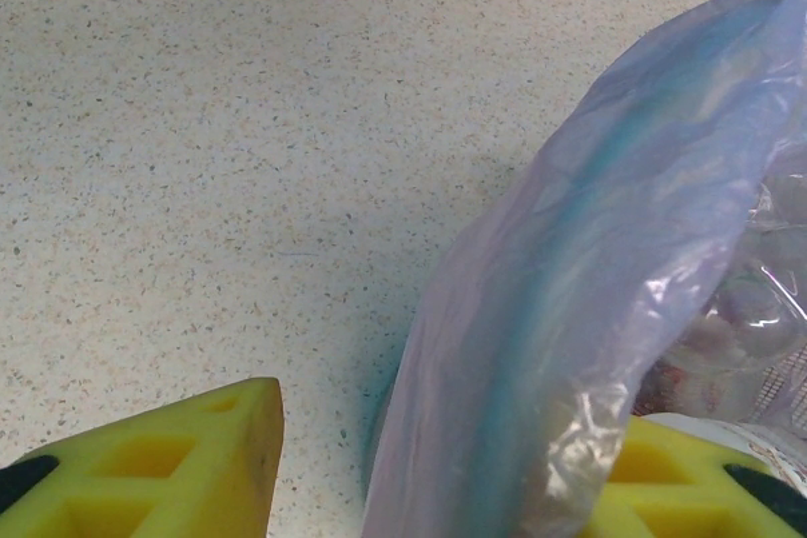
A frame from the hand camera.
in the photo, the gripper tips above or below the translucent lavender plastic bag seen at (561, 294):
below
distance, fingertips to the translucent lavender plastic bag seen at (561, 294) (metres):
0.050
